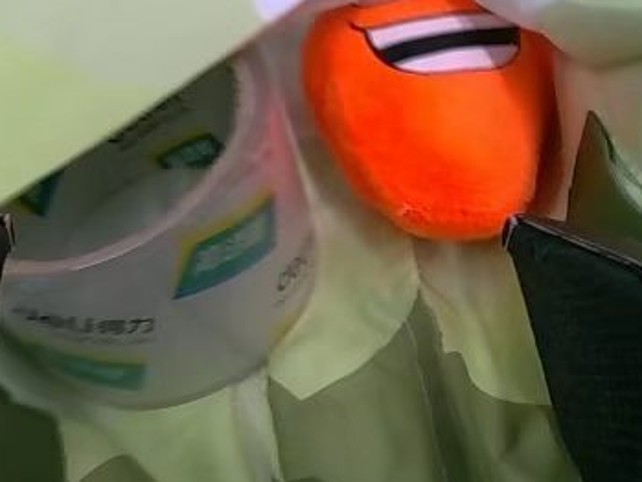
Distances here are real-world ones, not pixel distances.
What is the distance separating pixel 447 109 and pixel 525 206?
0.96 inches

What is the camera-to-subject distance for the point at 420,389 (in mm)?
149

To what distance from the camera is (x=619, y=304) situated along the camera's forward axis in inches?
3.14

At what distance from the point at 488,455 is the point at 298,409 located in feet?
0.122

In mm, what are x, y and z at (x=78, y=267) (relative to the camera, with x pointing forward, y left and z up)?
(112, 38, -4)

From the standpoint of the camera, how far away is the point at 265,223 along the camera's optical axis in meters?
0.136

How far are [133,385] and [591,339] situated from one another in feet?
0.295

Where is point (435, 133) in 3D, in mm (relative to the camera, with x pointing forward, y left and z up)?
(144, -22, 21)

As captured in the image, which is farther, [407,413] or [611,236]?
[407,413]

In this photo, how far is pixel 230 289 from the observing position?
13.6 centimetres

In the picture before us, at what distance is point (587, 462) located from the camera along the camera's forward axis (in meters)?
0.088

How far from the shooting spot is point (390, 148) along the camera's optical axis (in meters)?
0.146

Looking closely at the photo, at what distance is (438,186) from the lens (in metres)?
0.144

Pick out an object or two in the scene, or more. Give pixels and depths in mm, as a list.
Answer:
- orange plush toy (433, 109): 144 mm

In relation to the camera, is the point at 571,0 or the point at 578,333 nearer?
the point at 578,333

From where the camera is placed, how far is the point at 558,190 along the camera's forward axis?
0.504 ft

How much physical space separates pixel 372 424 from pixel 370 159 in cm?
5.2
